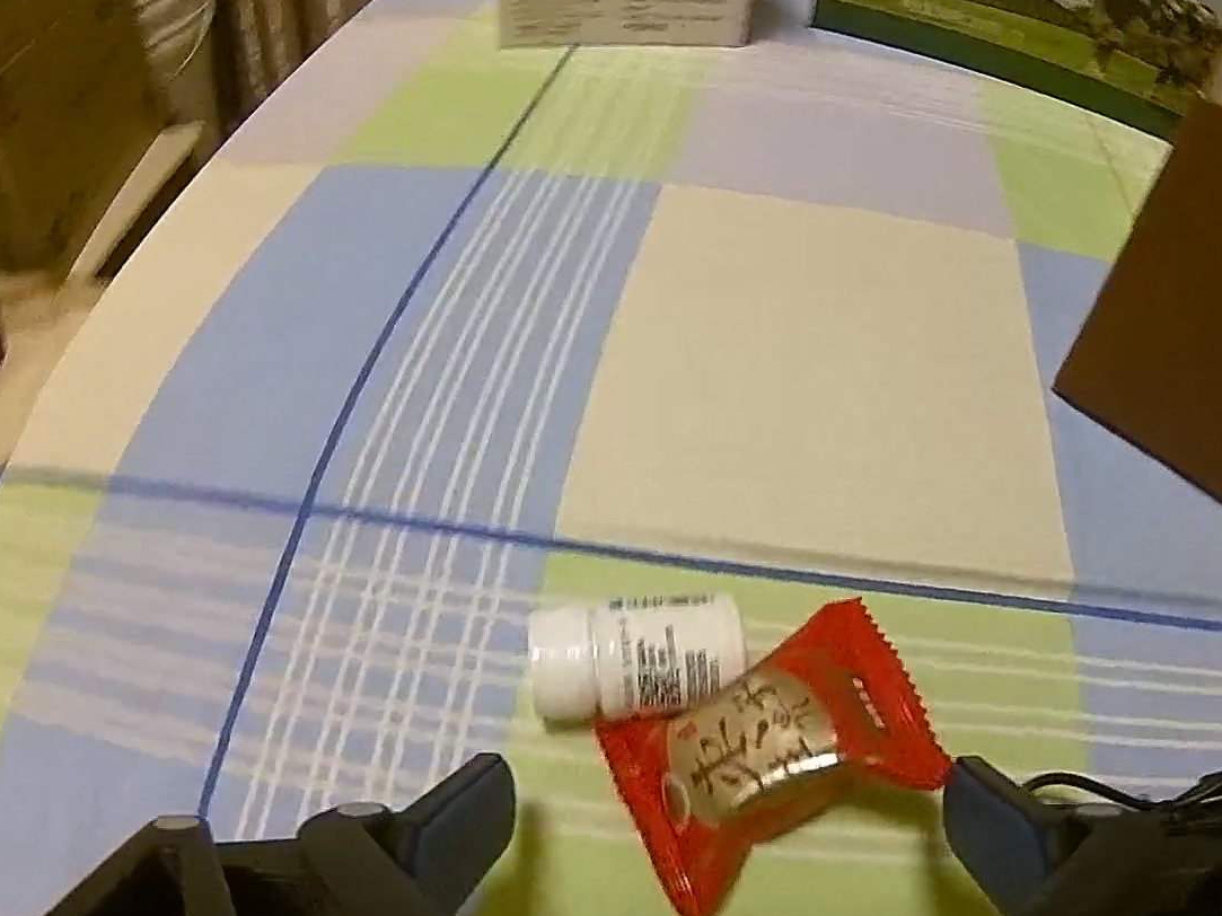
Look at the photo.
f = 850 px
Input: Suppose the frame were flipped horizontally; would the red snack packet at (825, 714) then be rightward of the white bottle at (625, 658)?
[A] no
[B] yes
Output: A
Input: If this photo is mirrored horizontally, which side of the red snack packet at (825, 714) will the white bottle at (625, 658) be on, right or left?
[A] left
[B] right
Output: B
